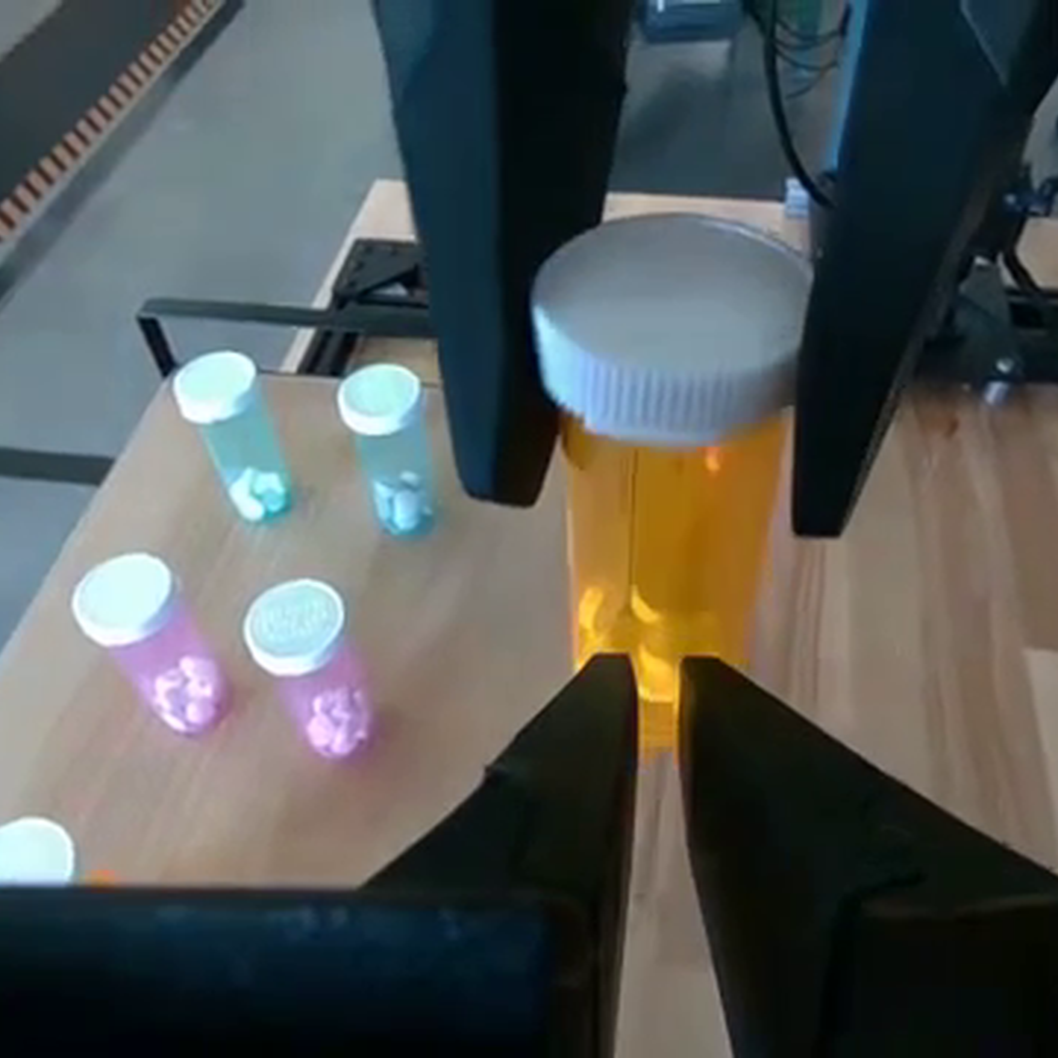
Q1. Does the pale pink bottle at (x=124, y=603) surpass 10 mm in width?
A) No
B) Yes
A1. B)

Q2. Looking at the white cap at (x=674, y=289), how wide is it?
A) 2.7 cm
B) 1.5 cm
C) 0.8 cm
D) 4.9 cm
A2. A)

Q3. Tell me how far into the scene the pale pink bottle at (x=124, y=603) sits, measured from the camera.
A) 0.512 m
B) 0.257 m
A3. B)

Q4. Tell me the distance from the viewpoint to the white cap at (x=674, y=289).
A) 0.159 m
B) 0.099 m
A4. B)

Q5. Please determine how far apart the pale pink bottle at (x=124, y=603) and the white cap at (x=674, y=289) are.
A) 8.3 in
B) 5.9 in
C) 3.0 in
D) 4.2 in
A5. A)

